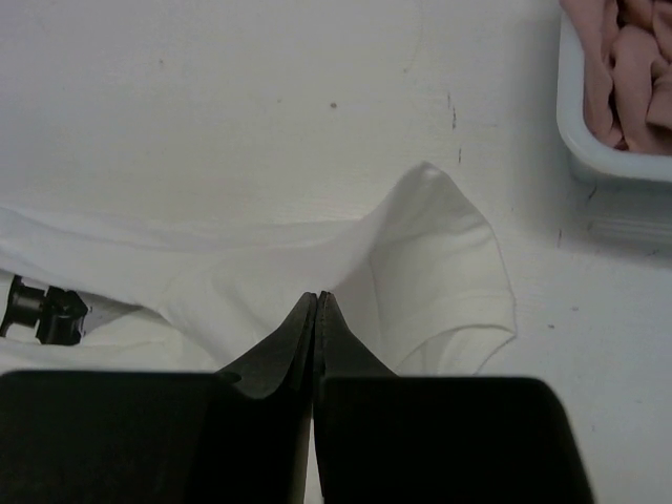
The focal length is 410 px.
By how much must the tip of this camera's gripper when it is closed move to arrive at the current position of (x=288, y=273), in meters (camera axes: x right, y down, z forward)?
(-0.035, -0.004, 0.201)

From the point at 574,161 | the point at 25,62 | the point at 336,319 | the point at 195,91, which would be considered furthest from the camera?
the point at 25,62

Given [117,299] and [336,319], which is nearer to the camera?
[336,319]

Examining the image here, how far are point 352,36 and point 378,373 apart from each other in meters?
0.40

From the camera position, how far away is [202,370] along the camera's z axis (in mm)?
352

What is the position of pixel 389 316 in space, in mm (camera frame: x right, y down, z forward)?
(42, 47, 332)

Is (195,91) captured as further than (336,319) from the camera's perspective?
Yes

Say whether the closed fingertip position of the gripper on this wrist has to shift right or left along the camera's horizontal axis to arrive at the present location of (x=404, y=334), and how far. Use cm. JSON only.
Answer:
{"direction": "right", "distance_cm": 6.1}

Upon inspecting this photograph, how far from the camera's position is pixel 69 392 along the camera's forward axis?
0.03 meters

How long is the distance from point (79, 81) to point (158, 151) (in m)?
0.15

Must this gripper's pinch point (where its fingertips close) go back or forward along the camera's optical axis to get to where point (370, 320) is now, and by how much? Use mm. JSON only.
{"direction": "forward", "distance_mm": 184}

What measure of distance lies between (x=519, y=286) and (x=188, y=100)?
364 millimetres

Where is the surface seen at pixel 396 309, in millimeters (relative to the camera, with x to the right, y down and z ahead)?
(48, 41, 332)

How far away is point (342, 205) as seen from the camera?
0.36 m

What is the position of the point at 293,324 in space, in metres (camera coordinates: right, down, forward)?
(-0.012, 0.018, 0.111)

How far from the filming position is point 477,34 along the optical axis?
370 mm

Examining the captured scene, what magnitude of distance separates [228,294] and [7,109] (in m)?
0.38

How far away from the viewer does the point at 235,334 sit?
1.115 feet

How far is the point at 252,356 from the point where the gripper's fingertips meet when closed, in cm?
6.1

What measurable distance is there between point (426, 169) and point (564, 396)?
8.02 inches

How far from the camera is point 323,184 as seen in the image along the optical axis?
1.212 ft

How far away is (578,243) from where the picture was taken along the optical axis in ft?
1.03

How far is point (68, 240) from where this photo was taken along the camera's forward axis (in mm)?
408

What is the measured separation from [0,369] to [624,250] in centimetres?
56.3

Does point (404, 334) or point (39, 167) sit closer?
point (404, 334)

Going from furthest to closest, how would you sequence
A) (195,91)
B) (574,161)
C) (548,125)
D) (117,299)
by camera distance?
(195,91) → (117,299) → (548,125) → (574,161)

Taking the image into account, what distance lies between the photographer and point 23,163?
17.86 inches
